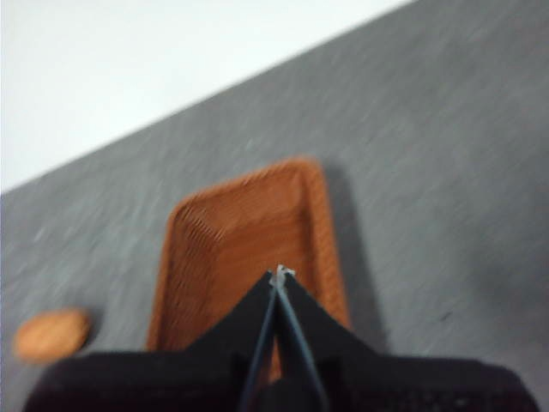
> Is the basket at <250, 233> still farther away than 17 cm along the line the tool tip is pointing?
Yes
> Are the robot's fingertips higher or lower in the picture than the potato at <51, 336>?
Higher
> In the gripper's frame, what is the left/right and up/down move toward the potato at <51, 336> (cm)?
Left 27.0 cm; down 23.8 cm
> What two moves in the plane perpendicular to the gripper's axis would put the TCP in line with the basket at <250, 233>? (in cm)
Left 3.7 cm; down 12.9 cm
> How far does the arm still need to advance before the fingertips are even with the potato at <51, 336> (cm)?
About 25.7 cm
